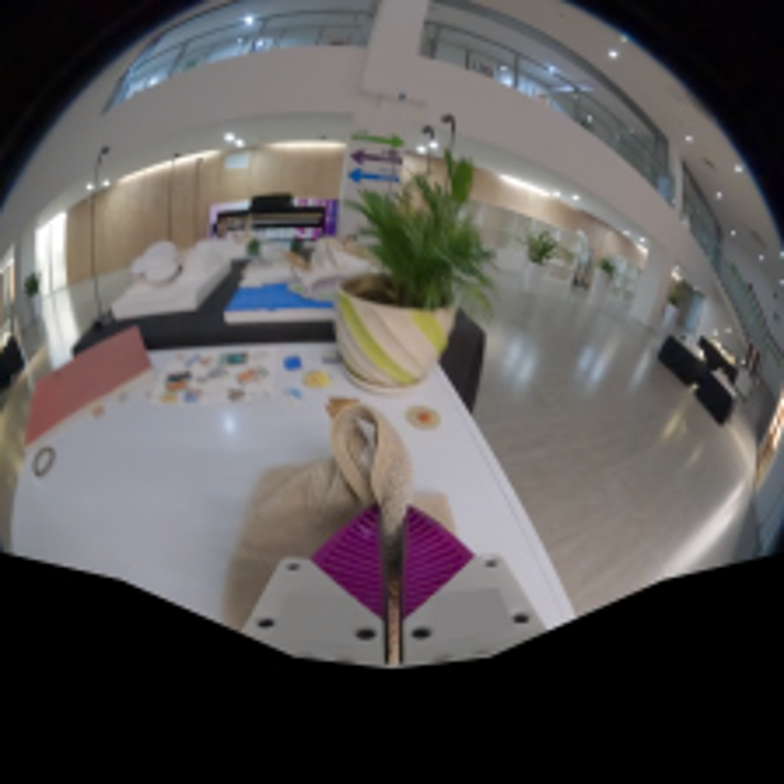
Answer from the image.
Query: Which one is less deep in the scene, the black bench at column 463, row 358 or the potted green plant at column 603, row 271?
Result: The black bench
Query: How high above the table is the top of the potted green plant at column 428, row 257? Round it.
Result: Approximately 13 in
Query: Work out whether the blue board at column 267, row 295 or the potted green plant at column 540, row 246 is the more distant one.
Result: The potted green plant
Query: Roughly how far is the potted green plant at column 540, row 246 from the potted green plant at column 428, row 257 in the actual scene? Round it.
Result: Approximately 192 in
